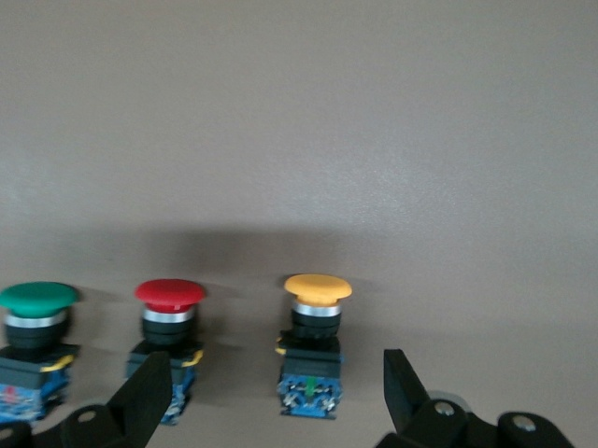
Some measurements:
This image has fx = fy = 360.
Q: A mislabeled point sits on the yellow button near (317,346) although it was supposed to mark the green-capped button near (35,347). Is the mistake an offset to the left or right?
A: right
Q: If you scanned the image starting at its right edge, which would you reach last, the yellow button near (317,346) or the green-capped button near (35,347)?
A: the green-capped button
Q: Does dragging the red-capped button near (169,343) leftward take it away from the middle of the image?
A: yes
